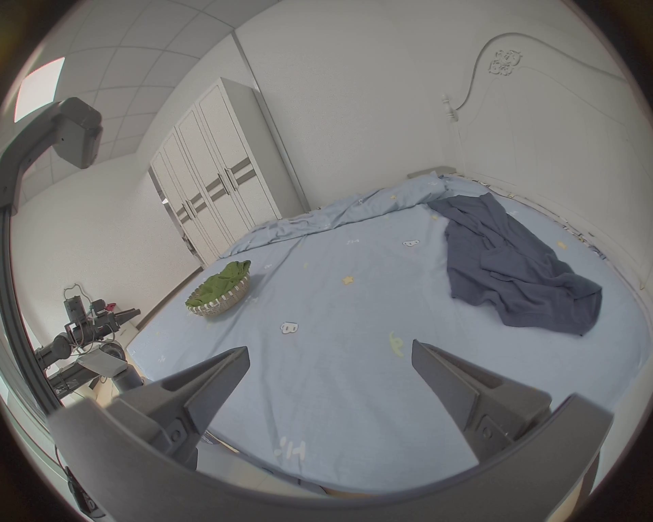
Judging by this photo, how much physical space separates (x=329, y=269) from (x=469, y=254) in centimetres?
40.1

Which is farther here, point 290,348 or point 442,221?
point 442,221

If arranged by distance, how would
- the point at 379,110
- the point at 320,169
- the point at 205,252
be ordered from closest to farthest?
the point at 379,110, the point at 320,169, the point at 205,252

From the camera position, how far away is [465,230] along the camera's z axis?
1.442 ft

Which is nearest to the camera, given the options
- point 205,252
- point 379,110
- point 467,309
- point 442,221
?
point 467,309

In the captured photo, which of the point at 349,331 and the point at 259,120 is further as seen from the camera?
the point at 259,120

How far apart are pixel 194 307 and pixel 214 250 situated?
6.342 feet

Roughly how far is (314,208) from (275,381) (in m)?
1.94

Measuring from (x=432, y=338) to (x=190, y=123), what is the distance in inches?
93.98

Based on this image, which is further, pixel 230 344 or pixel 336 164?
pixel 336 164

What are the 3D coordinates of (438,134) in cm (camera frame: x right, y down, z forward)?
(107.2, -121.0, 125.9)

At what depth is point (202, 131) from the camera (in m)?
1.25

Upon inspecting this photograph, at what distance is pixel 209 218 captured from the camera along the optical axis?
1826 mm

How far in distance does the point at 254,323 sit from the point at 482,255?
614 mm

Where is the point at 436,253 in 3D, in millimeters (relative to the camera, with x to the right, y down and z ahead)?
(303, -25, 430)

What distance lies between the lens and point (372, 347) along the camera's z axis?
0.932ft

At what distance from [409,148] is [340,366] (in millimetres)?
1877

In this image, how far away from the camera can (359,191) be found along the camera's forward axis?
1.79 metres

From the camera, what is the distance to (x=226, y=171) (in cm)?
145.7

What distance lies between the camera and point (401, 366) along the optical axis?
9.25 inches

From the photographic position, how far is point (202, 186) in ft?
5.26

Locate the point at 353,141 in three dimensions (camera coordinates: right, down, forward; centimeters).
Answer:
(27.6, -118.3, 151.9)

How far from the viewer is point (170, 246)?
7.110ft
